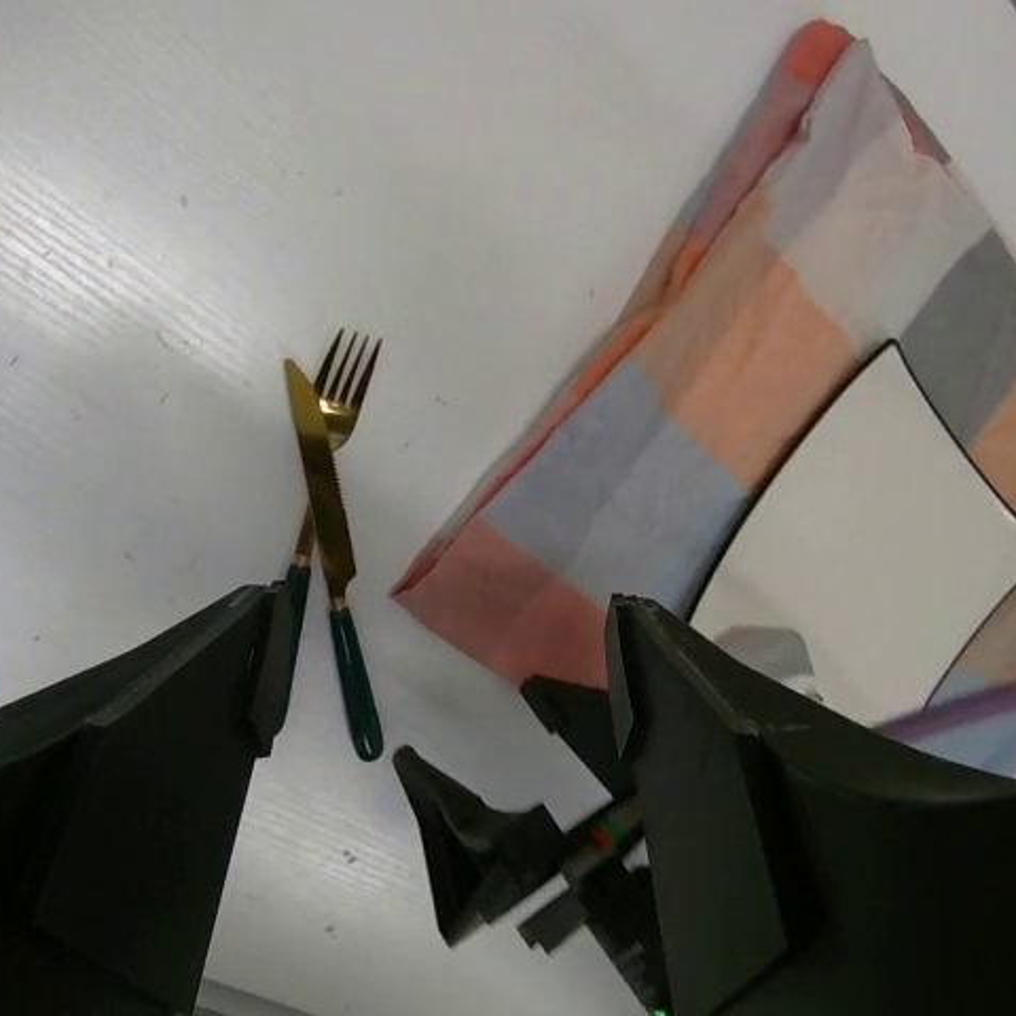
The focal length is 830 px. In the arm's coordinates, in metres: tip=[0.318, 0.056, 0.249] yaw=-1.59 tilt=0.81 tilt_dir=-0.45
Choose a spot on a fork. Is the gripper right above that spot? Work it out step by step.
Fork: pixel (341, 390)
Going straight down, the gripper lands at: (248, 470)
Gap right in the picture ≈ 0.041 m
Gap up in the picture ≈ 0.035 m
Picture right, in the arm's axes = (cos(yaw), sin(yaw)) = (cos(-1.59), sin(-1.59)) = (-0.019, -1.000)
Picture up, in the arm's axes = (-sin(yaw), cos(yaw)) = (1.000, -0.019)
Move = gap right · picture right + gap up · picture up = 0.041 · (-0.019, -1.000) + 0.035 · (1.000, -0.019) = (0.034, -0.042) m
Target = tip + move = (0.318, 0.056) + (0.034, -0.042) = (0.352, 0.014) m
Distance to move = √(0.034² + (-0.042)²) = 0.054 m
Lined up (within 0.02 m)? 0.054 ≥ 0.02, so no
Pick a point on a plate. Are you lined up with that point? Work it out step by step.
Plate: pixel (879, 549)
Going straight down, the gripper lands at: (248, 470)
Gap right in the picture ≈ 0.369 m
Gap up in the picture ≈ -0.060 m
Picture right, in the arm's axes = (cos(yaw), sin(yaw)) = (cos(-1.59), sin(-1.59)) = (-0.019, -1.000)
Picture up, in the arm's axes = (-sin(yaw), cos(yaw)) = (1.000, -0.019)
Move = gap right · picture right + gap up · picture up = 0.369 · (-0.019, -1.000) + (-0.060) · (1.000, -0.019) = (-0.067, -0.368) m
Target = tip + move = (0.318, 0.056) + (-0.067, -0.368) = (0.251, -0.312) m
Distance to move = √((-0.067)² + (-0.368)²) = 0.374 m
Lined up (within 0.02 m)? 0.374 ≥ 0.02, so no
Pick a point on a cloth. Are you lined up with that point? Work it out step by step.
Cloth: pixel (837, 238)
Going straight down, the gripper lands at: (248, 470)
Gap right in the picture ≈ 0.304 m
Gap up in the picture ≈ 0.116 m
Picture right, in the arm's axes = (cos(yaw), sin(yaw)) = (cos(-1.59), sin(-1.59)) = (-0.019, -1.000)
Picture up, in the arm's axes = (-sin(yaw), cos(yaw)) = (1.000, -0.019)
Move = gap right · picture right + gap up · picture up = 0.304 · (-0.019, -1.000) + 0.116 · (1.000, -0.019) = (0.110, -0.306) m
Target = tip + move = (0.318, 0.056) + (0.110, -0.306) = (0.428, -0.250) m
Distance to move = √(0.110² + (-0.306)²) = 0.325 m
Lined up (within 0.02 m)? 0.325 ≥ 0.02, so no
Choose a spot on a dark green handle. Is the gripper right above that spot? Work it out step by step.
Dark green handle: pixel (360, 710)
Going straight down, the gripper lands at: (248, 470)
Gap right in the picture ≈ 0.048 m
Gap up in the picture ≈ -0.119 m
Picture right, in the arm's axes = (cos(yaw), sin(yaw)) = (cos(-1.59), sin(-1.59)) = (-0.019, -1.000)
Picture up, in the arm's axes = (-sin(yaw), cos(yaw)) = (1.000, -0.019)
Move = gap right · picture right + gap up · picture up = 0.048 · (-0.019, -1.000) + (-0.119) · (1.000, -0.019) = (-0.120, -0.046) m
Target = tip + move = (0.318, 0.056) + (-0.120, -0.046) = (0.198, 0.010) m
Distance to move = √((-0.120)² + (-0.046)²) = 0.129 m
Lined up (within 0.02 m)? 0.129 ≥ 0.02, so no
